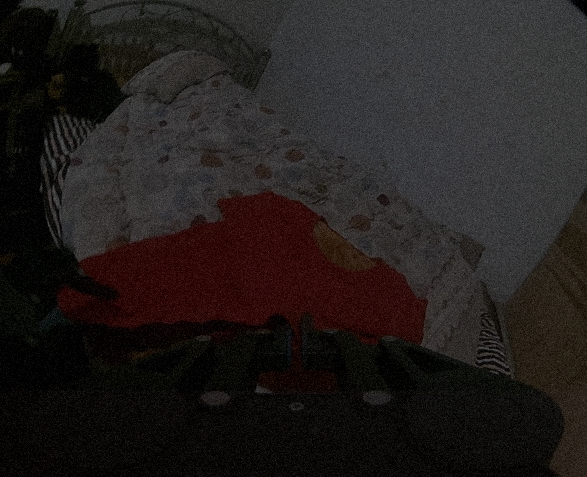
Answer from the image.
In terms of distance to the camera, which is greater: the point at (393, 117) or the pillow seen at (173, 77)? The point at (393, 117).
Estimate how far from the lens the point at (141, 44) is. 1.00 meters.
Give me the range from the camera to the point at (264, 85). 1.81 meters.
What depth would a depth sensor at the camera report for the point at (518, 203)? 1.11 meters.
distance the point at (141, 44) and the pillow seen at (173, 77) 0.63 meters.
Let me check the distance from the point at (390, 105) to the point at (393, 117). 0.08 meters.
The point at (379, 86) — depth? 1.38 meters.
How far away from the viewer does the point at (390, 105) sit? 1.39 meters.
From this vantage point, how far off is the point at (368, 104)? 1.45 meters.
